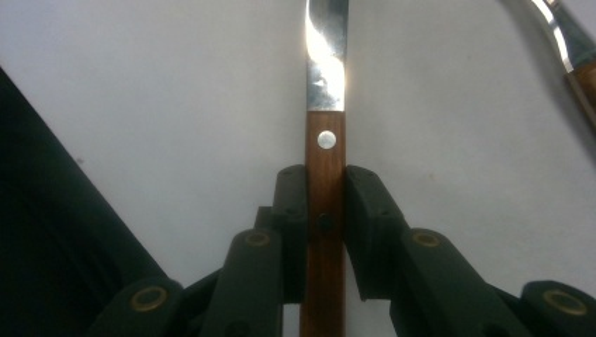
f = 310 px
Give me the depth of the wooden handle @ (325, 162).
about 4 inches
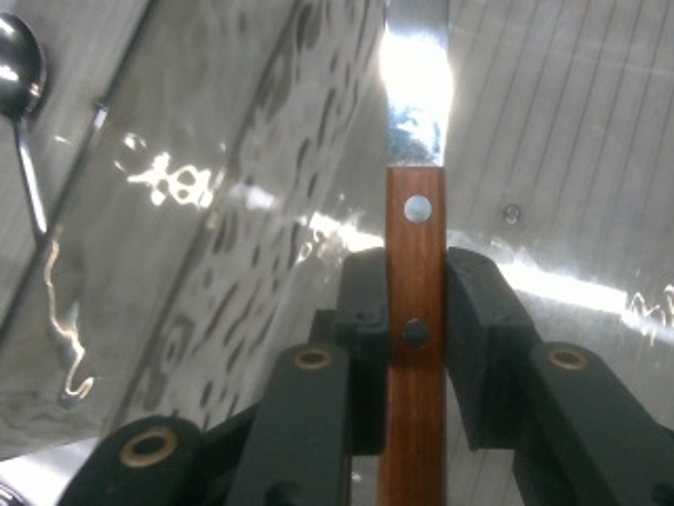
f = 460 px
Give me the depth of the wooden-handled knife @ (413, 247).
about 4 inches
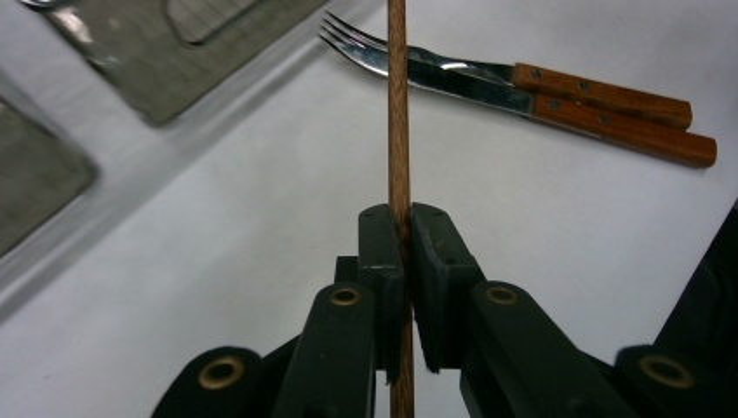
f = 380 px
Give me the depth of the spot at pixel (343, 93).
about 8 inches
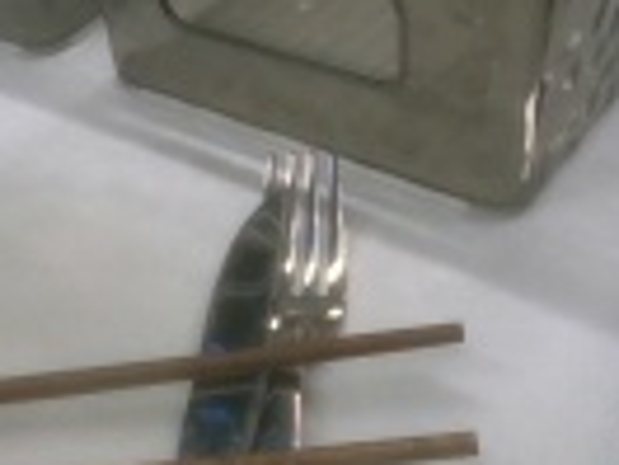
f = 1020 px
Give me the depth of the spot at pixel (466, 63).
about 10 inches
